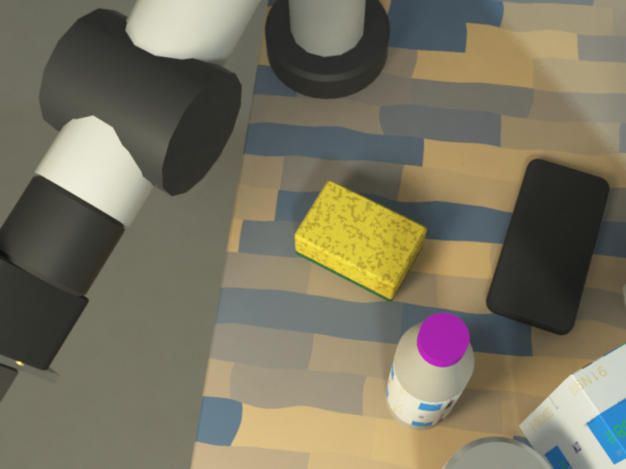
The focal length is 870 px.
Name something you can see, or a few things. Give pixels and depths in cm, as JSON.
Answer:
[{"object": "bottle", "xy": [429, 371], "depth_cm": 53.2}, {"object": "sponge", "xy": [359, 240], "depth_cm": 66.9}, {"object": "phone", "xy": [548, 247], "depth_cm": 69.5}]

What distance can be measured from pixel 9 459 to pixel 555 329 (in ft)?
3.917

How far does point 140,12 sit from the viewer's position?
509 millimetres

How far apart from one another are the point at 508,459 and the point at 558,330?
167mm

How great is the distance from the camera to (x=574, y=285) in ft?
2.237

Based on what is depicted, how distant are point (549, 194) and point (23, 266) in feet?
1.391

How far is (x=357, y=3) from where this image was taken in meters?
0.691

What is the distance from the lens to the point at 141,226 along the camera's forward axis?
1737 mm

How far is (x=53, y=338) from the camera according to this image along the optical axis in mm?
528

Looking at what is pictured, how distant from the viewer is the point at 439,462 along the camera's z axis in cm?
63.7

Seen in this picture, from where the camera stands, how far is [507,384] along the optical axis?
66.0cm

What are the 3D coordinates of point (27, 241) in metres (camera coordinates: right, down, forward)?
(-0.160, 0.004, 0.491)

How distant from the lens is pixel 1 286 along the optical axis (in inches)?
19.35

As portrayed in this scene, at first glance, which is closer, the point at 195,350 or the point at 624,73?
the point at 624,73

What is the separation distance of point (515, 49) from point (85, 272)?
0.457 meters

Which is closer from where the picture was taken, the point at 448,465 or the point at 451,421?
the point at 448,465

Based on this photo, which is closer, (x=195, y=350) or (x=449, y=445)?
(x=449, y=445)

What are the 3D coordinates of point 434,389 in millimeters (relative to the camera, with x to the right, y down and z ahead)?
(76, 97, 543)
